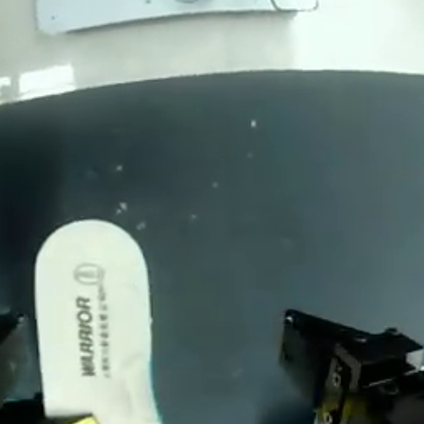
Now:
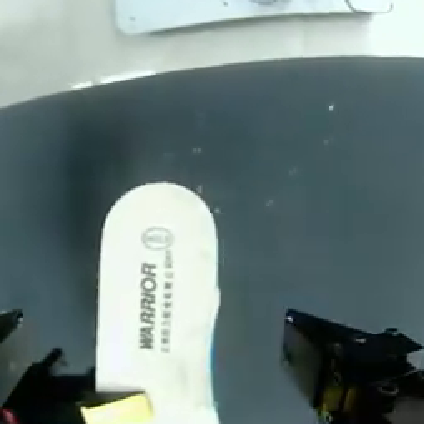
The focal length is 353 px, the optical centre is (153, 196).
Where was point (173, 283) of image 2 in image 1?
[108, 314]
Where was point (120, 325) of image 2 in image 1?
[61, 355]
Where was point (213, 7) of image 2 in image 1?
[135, 5]
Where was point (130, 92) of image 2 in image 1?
[52, 109]
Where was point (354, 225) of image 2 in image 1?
[280, 234]
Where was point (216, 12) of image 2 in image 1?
[138, 10]
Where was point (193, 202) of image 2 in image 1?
[120, 237]
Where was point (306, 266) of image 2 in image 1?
[234, 274]
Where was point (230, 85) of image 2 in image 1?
[154, 102]
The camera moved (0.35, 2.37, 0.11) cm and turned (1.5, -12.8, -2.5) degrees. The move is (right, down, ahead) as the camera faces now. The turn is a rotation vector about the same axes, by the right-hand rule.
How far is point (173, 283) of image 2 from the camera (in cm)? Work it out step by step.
In image 1: (108, 314)
Lens distortion: too large to triangulate
Depth ~ 18.5 cm
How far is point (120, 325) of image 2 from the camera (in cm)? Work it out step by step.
In image 1: (61, 355)
Lens distortion: too large to triangulate
Depth ~ 19.3 cm
